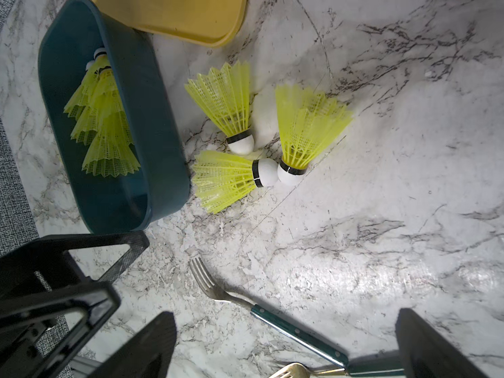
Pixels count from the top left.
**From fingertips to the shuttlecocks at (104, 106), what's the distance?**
12.0 inches

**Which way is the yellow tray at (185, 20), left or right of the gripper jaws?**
left

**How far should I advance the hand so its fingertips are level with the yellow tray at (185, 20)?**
9.7 inches

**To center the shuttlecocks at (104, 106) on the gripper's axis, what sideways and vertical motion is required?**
left: 8.3 inches, then up: 2.3 inches

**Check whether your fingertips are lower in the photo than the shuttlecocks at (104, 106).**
yes

